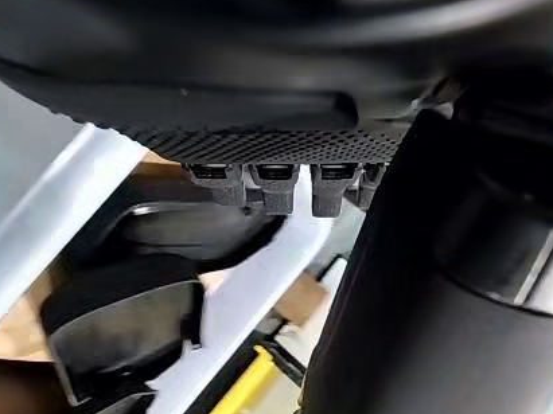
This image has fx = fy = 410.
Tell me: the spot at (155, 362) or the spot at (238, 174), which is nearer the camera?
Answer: spot at (238, 174)
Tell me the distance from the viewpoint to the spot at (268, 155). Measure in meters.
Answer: 0.091
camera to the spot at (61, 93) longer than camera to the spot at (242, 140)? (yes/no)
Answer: no
